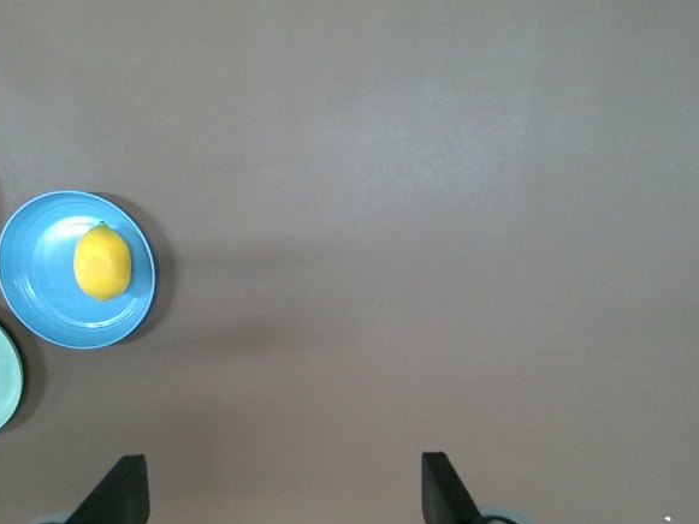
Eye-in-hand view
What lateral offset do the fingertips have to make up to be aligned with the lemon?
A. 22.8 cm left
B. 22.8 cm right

A

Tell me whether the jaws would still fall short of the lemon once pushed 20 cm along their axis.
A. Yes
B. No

A

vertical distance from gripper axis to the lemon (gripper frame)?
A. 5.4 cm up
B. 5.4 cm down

A

